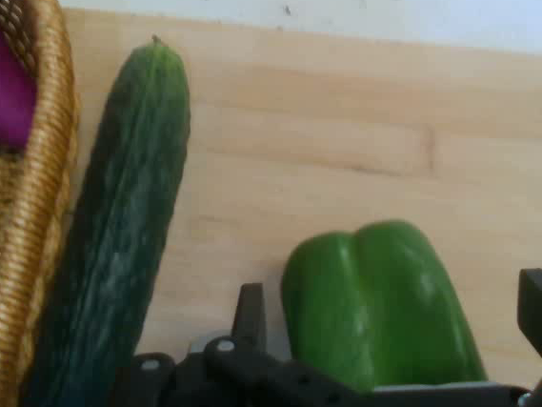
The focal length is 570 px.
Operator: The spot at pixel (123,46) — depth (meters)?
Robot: 0.293 meters
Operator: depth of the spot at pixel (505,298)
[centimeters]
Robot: 25.0 centimeters
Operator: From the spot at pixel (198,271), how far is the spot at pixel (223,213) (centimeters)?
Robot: 2.9 centimeters
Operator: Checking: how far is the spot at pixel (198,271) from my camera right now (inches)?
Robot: 10.2 inches
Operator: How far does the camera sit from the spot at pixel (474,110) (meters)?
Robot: 0.280 meters
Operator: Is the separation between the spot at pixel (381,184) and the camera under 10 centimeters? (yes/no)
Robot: No
